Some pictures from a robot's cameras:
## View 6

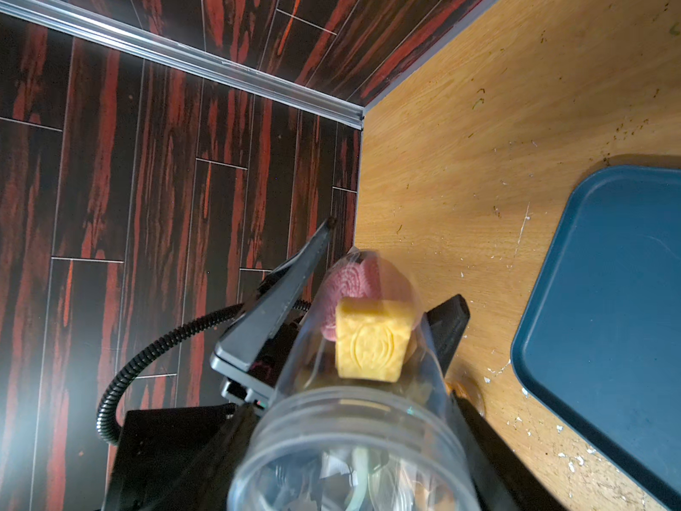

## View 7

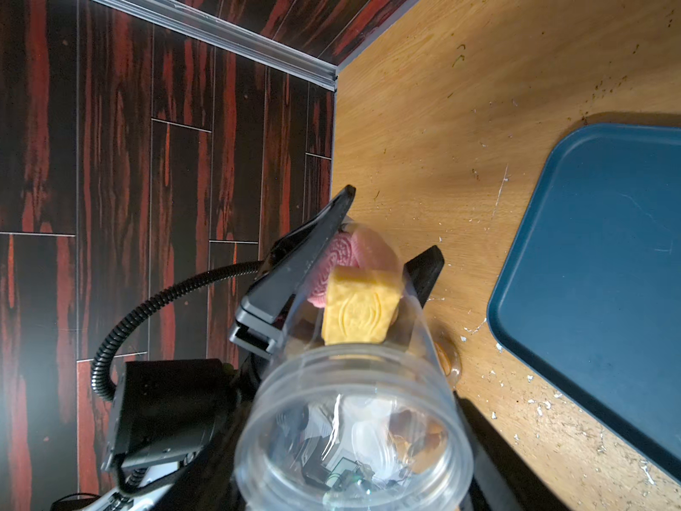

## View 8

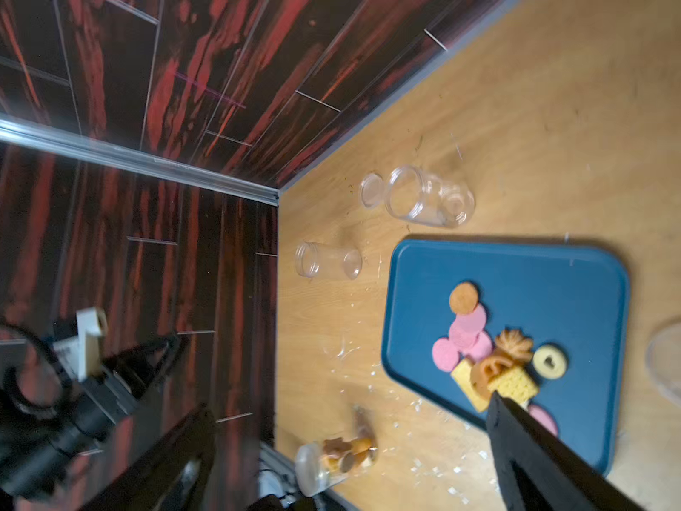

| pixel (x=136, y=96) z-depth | 56.2cm |
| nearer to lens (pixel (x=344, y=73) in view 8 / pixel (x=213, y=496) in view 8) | Pixel (x=344, y=73) in view 8 |
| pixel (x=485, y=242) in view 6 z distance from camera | 37.2cm |
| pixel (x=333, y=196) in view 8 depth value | 68.8cm |
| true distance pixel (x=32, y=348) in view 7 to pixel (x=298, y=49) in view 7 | 78.6cm |
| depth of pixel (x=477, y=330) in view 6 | 37.4cm |
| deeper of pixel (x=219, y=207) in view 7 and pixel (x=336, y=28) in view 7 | Pixel (x=219, y=207) in view 7 |
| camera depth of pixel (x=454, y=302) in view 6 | 15.0cm |
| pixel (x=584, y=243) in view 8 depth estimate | 29.5cm |
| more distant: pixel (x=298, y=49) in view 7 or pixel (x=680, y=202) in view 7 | Pixel (x=298, y=49) in view 7 |
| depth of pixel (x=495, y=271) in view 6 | 35.5cm |
